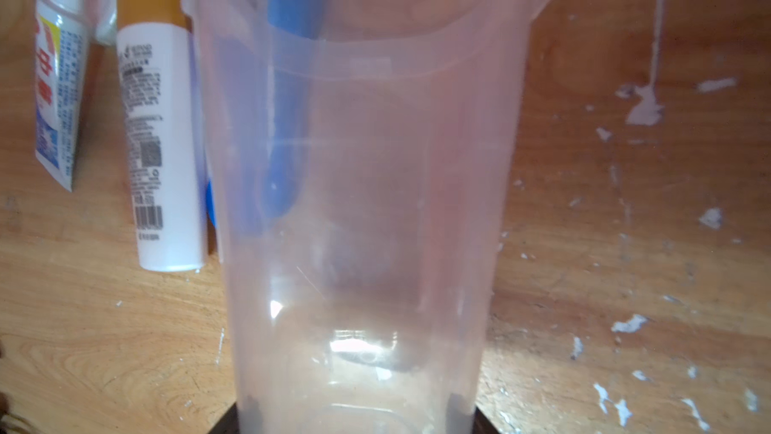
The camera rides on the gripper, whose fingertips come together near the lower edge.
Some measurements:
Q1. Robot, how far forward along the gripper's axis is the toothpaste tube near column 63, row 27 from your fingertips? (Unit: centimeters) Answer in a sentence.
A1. The forward offset of the toothpaste tube near column 63, row 27 from the gripper's fingertips along the gripper's pointing direction is 12.3 cm.

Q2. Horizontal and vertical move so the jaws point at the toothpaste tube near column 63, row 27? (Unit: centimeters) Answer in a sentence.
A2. The horizontal and vertical correction to target the toothpaste tube near column 63, row 27 is 15.8 cm to the left and 11.9 cm up.

